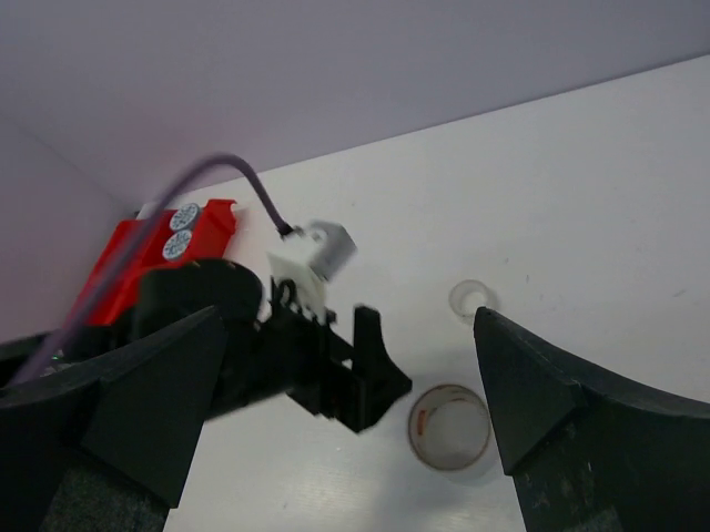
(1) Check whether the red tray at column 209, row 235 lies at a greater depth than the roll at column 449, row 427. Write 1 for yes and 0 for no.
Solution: 1
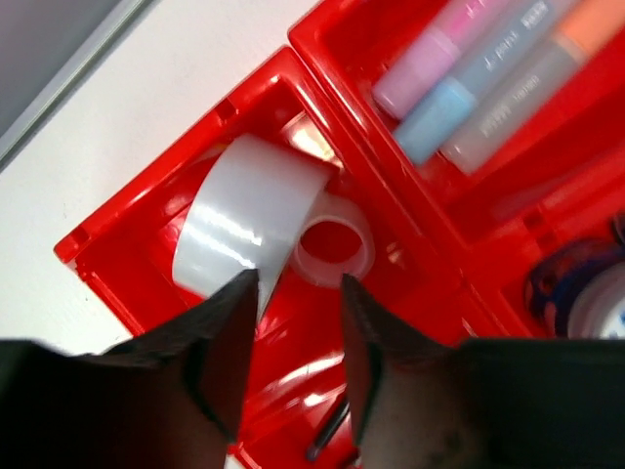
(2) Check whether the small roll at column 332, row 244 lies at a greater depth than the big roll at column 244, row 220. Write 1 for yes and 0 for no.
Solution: 1
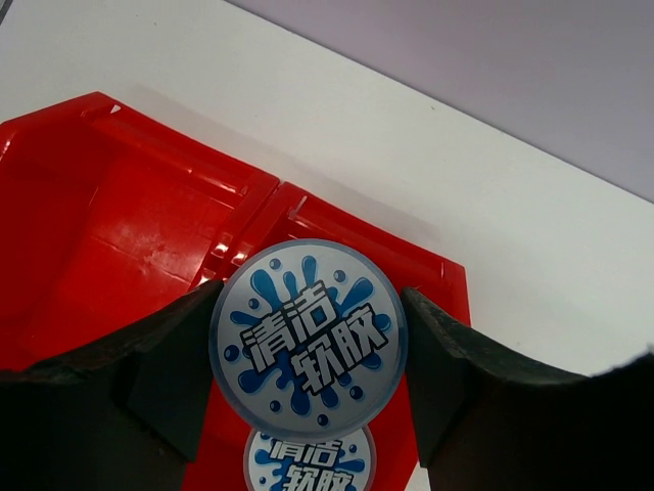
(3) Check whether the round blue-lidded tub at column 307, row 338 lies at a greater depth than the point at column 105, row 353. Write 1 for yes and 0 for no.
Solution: 1
